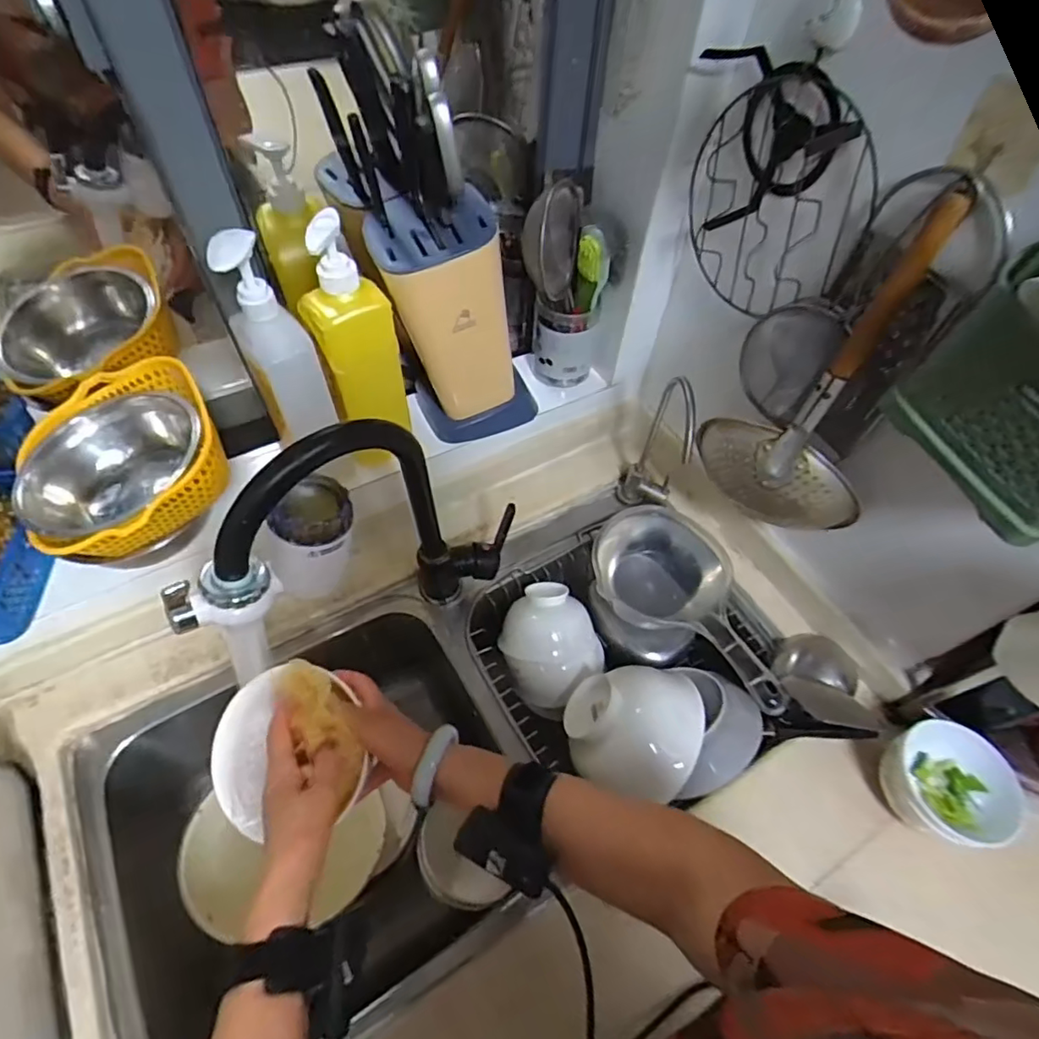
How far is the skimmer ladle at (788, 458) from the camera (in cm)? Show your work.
Edges: (701, 463), (974, 199)
Actual size: about 33.2 cm
Apparent size = sqrt((974 - 701)^2 + (463 - 199)^2) = 380 px
Focal length: about 580 px
Distance = focal length * actual size / apparent size = 580 * 33.2 / 380 = 50.7 cm
